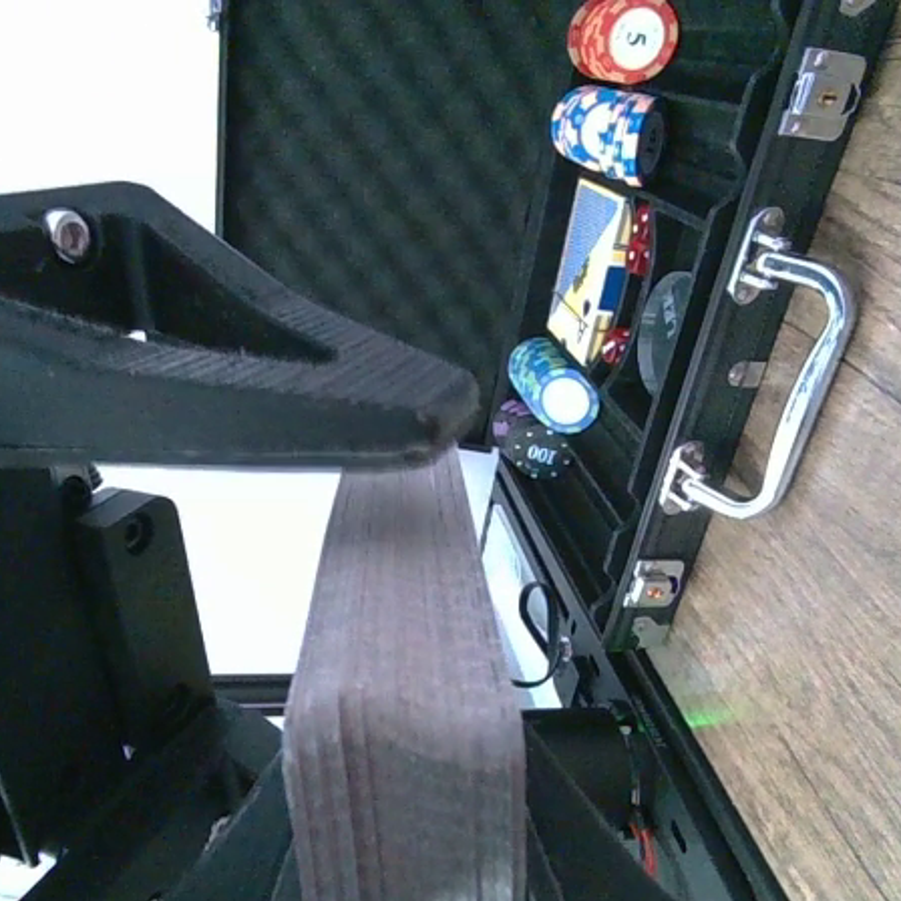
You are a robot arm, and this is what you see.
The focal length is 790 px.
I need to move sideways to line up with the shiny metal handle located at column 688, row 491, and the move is 11.7cm to the right.
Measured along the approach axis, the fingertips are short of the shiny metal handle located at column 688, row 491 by 22.7cm.
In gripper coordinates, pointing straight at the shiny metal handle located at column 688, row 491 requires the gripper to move down.
